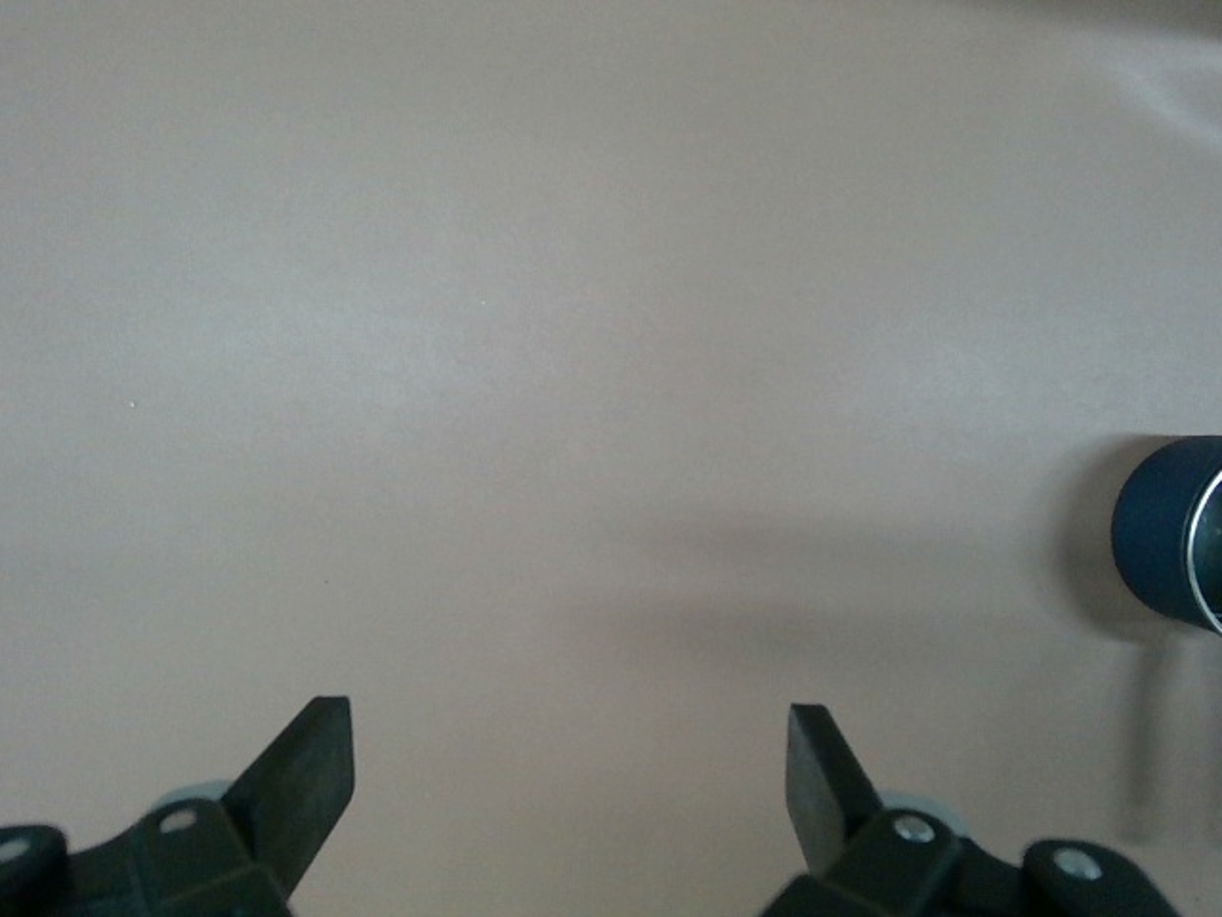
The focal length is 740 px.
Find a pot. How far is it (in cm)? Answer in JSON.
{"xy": [1169, 558], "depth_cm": 55.2}
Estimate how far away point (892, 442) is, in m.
0.61
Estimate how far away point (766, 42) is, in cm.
59.4
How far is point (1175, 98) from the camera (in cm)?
61.3
